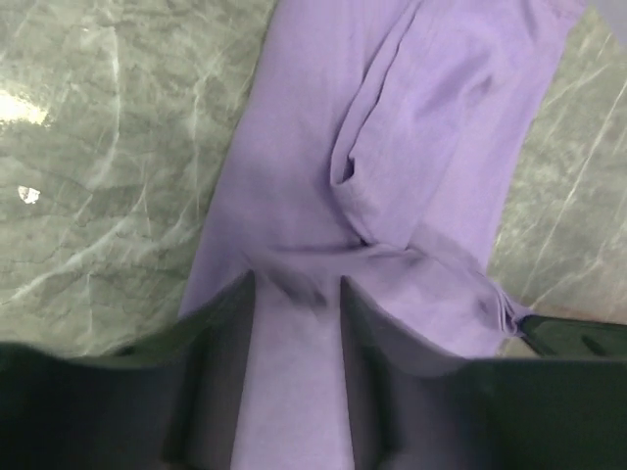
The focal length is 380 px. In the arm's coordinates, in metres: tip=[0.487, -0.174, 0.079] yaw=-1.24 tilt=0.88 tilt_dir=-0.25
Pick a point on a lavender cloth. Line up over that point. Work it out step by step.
Lavender cloth: pixel (377, 141)
Going straight down, the gripper lands at: (243, 256)
Offset right in the picture ≈ 0.074 m
Offset up in the picture ≈ 0.059 m
Picture right, in the arm's axes = (cos(yaw), sin(yaw)) = (cos(-1.24), sin(-1.24)) = (0.325, -0.946)
Picture up, in the arm's axes = (-sin(yaw), cos(yaw)) = (0.946, 0.325)
Move = offset right × picture right + offset up × picture up = 0.074 × (0.325, -0.946) + 0.059 × (0.946, 0.325) = (0.080, -0.051) m
Target = tip + move = (0.487, -0.174) + (0.080, -0.051) = (0.567, -0.225) m
Distance to move = √(0.080² + (-0.051)²) = 0.095 m
Lined up to begin with (within 0.02 m)? 0.095 ≥ 0.02, so no
